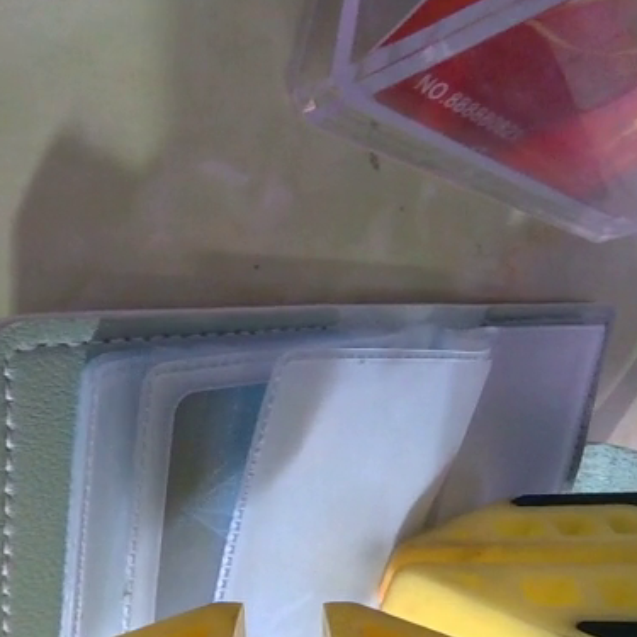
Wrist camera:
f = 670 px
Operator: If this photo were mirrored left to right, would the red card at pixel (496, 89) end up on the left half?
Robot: yes
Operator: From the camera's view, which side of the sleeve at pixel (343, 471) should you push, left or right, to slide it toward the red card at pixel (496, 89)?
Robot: left
